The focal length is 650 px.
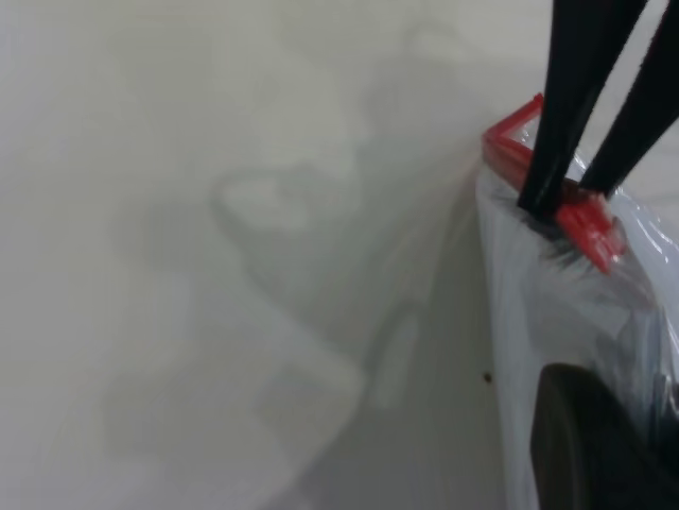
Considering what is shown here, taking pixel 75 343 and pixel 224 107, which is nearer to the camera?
pixel 75 343

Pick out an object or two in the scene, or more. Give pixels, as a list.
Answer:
- bag (517, 136)

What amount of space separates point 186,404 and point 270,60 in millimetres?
191

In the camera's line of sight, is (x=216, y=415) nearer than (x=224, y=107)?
Yes

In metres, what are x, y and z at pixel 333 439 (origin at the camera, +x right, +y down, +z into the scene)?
(-0.005, 0.066, 0.243)

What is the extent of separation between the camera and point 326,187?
0.312 metres

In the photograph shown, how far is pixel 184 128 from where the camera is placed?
1.024ft

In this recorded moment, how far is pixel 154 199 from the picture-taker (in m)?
0.288

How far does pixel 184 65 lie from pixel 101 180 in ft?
0.268

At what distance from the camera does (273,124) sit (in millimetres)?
324

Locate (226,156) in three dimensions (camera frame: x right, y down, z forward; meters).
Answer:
(-0.057, -0.050, 0.309)

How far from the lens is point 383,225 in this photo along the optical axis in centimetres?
30.5

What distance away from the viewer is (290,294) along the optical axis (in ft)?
0.914

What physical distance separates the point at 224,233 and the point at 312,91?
9.9 cm

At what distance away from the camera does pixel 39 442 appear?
0.227m

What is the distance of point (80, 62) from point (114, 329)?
0.145 m

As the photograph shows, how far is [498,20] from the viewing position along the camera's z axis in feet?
1.290
